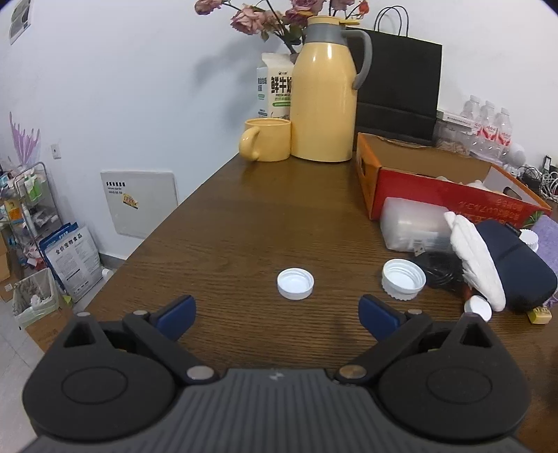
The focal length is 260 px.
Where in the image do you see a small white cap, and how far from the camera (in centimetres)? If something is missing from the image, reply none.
x=295, y=283, 20.8 cm
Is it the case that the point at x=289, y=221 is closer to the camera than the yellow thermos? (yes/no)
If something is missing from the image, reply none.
yes
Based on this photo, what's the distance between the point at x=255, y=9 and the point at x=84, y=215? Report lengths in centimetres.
130.2 cm
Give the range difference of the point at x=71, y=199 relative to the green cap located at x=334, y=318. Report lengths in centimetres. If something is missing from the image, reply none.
none
